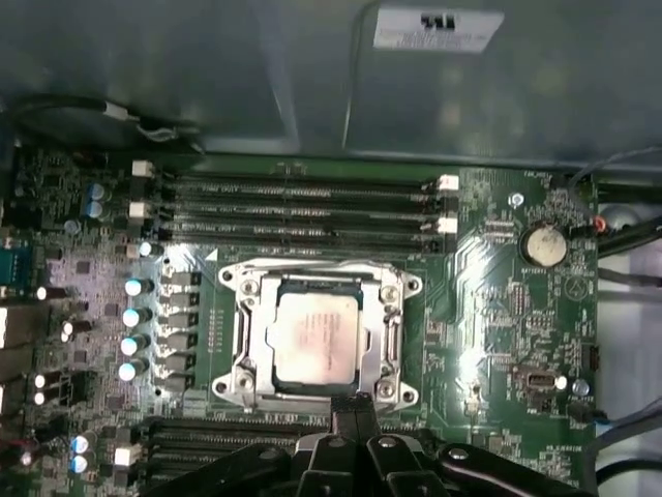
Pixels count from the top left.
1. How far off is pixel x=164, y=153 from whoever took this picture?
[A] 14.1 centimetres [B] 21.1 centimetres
B
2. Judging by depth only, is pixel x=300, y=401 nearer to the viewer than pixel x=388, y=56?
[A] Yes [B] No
B
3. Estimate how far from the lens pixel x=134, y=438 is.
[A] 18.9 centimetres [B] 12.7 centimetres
A
